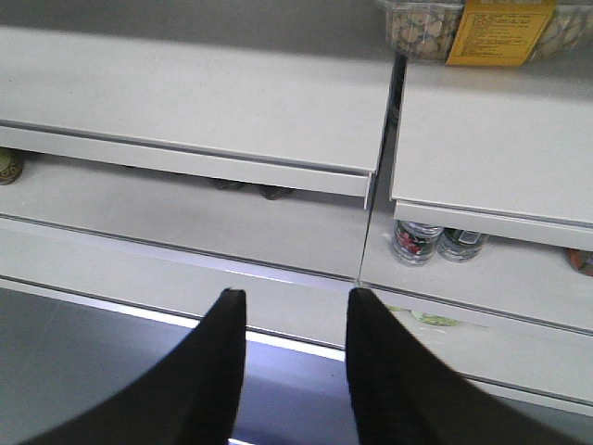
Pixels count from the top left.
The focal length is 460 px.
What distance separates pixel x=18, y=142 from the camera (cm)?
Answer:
51.5 cm.
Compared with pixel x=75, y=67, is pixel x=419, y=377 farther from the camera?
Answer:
No
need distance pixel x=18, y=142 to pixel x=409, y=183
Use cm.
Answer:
The distance is about 42.7 cm.
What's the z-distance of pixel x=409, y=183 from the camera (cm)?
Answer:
Estimated at 41.7 cm.
